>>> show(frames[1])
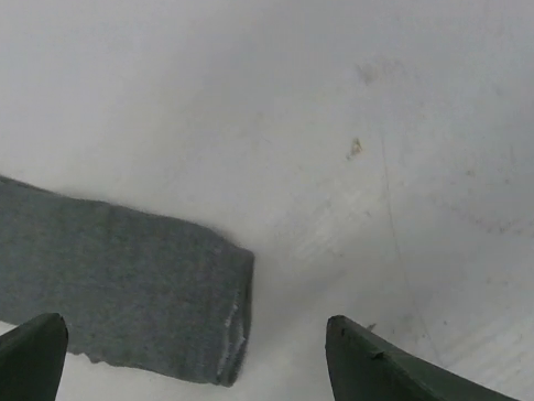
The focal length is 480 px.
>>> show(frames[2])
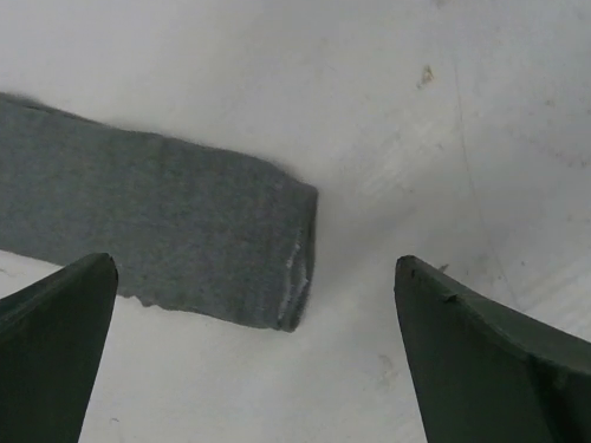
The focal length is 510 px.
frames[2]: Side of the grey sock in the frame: left.
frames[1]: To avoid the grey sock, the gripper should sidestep right.
